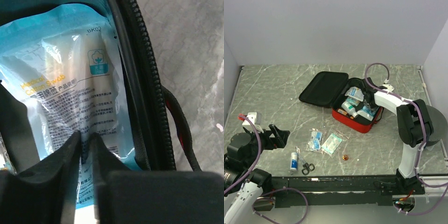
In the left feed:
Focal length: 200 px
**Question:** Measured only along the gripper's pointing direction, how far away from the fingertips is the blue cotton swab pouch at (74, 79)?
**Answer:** 0.026m

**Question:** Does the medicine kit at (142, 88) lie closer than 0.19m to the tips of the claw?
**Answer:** Yes

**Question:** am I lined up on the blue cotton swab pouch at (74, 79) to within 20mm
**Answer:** No

